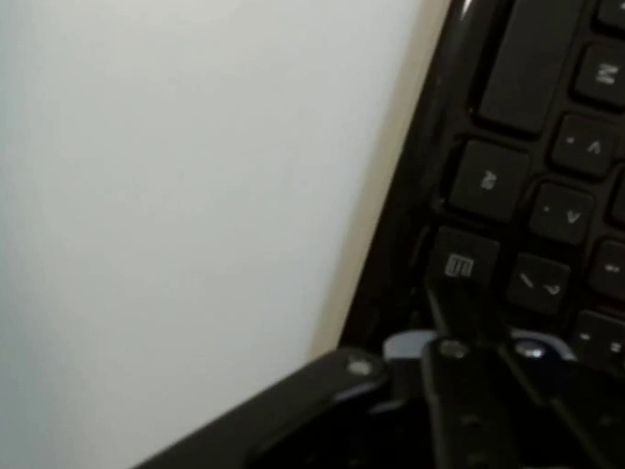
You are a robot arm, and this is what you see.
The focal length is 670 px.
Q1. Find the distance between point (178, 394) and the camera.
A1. Roughly 7.4 in

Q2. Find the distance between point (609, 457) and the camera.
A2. Roughly 3.5 in

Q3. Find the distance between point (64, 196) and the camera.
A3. Roughly 7.5 in

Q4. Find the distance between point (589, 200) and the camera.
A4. Roughly 6.7 in

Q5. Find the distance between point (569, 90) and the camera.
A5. Roughly 6.8 in

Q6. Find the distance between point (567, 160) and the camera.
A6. Roughly 6.7 in

